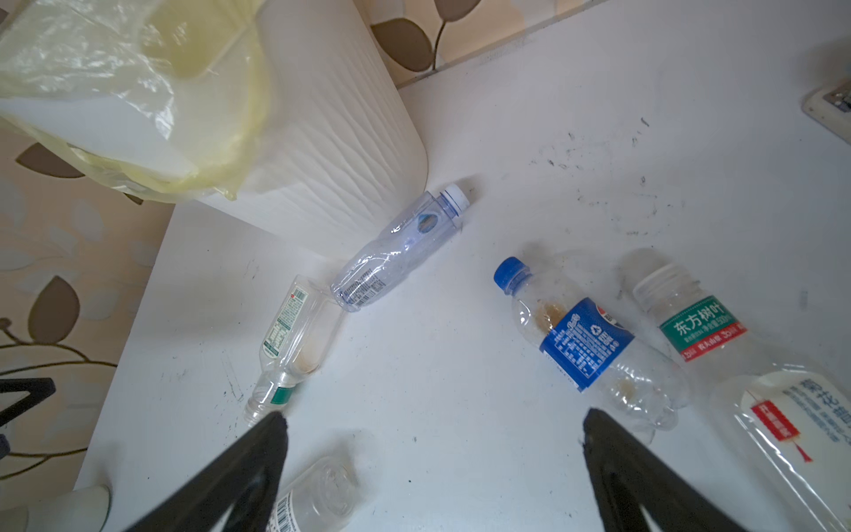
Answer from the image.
In a vertically flipped version of this photo, is the green-labelled bottle at [691, 322] on the right or left? -> right
With pixel x growing to the right, is the gripper's x-coordinate smaller or larger than the blue-capped bottle at [583, 339]'s in the camera image? -> smaller
Would the green-labelled bottle at [691, 322] survive a crop that discards everything to the right of the gripper? -> no
